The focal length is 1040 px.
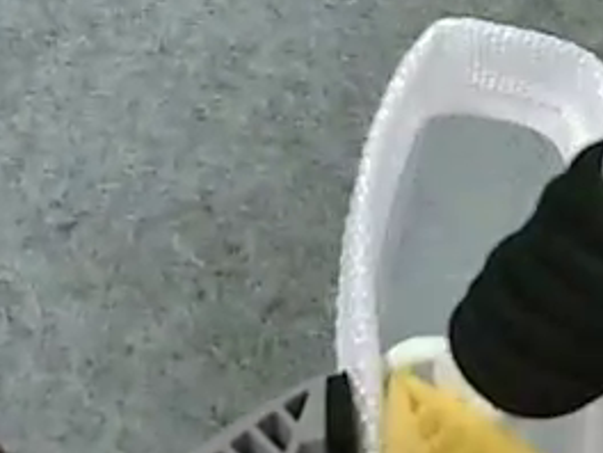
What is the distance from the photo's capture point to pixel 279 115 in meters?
0.375

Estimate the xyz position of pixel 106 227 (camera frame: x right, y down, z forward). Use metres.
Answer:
(-0.063, 0.000, 0.343)

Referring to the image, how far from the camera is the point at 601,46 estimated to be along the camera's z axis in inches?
16.48

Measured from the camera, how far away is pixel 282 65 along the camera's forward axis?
15.18 inches

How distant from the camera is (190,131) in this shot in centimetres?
36.5

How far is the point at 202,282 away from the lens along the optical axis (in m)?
0.340

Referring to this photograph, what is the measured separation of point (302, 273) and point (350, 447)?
0.224 meters

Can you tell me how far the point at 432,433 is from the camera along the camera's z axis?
120mm

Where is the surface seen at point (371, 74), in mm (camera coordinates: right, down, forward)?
(26, -57, 391)

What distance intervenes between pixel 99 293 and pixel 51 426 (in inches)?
1.73

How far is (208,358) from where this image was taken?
32.8 centimetres

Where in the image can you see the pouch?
(483, 76)

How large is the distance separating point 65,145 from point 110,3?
0.062 m

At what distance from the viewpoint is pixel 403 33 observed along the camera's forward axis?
40.3 cm
